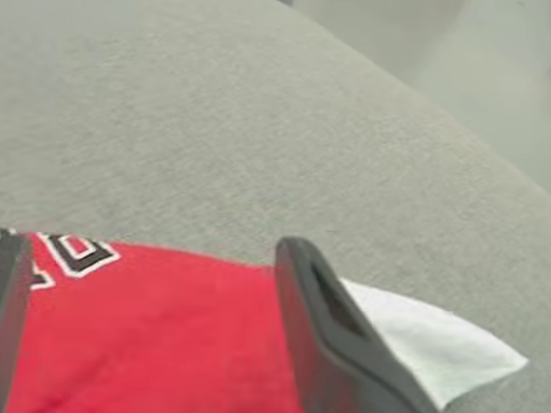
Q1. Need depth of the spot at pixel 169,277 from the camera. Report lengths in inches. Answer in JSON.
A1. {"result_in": 8.5}

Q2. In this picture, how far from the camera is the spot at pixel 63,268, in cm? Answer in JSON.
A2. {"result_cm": 20.3}

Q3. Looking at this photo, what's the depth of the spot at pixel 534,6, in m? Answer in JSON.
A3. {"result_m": 2.957}

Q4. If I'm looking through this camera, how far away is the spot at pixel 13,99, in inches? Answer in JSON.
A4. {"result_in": 12.0}

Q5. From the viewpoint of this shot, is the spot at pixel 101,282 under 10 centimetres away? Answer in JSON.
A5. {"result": false}

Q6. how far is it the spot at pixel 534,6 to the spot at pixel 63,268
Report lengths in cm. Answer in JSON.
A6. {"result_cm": 312.5}

